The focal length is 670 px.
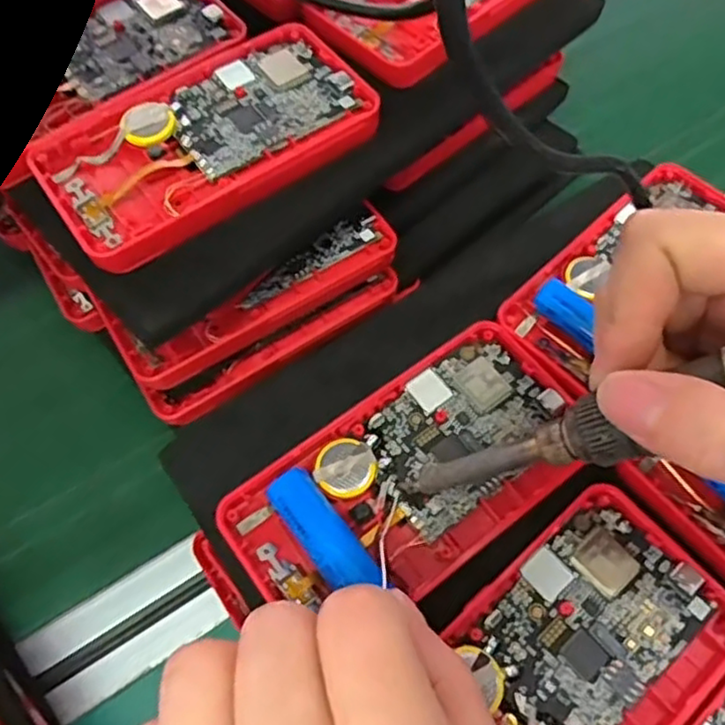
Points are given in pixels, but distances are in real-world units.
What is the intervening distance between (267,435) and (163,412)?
0.06 m

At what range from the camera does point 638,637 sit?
201 mm

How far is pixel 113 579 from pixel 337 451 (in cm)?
13.3

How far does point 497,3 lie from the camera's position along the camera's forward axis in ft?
0.92

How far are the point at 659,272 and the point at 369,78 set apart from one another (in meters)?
0.16

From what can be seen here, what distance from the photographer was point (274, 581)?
0.677 ft

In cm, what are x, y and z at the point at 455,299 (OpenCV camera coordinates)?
(3.6, -2.5, 26.3)

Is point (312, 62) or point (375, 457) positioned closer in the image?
point (375, 457)

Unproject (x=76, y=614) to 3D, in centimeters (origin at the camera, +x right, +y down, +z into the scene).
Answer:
(-12.0, 10.5, 28.1)

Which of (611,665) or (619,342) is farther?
(611,665)

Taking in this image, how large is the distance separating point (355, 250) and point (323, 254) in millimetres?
14

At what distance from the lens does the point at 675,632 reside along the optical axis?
20.1 cm

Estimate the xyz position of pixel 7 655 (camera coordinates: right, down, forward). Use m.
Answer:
(-0.144, 0.119, 0.273)

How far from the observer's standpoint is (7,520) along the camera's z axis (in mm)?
307

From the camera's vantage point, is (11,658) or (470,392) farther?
(11,658)

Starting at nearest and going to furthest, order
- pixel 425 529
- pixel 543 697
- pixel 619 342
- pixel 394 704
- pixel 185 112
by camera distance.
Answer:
pixel 394 704, pixel 619 342, pixel 543 697, pixel 425 529, pixel 185 112

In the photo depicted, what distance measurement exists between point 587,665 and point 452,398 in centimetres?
9.2

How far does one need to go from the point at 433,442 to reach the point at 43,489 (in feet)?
0.64

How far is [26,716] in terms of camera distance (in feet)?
0.78

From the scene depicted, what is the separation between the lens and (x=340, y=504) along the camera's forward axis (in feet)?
0.71

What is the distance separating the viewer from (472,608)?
203 mm

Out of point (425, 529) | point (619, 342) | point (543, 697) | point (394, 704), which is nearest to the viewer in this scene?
point (394, 704)

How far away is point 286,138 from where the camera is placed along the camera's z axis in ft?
0.81
